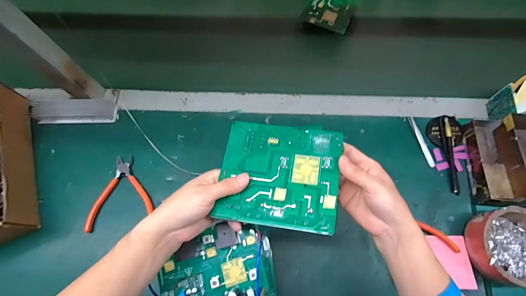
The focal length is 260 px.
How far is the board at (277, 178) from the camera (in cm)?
29.0
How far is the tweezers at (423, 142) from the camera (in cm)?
52.7
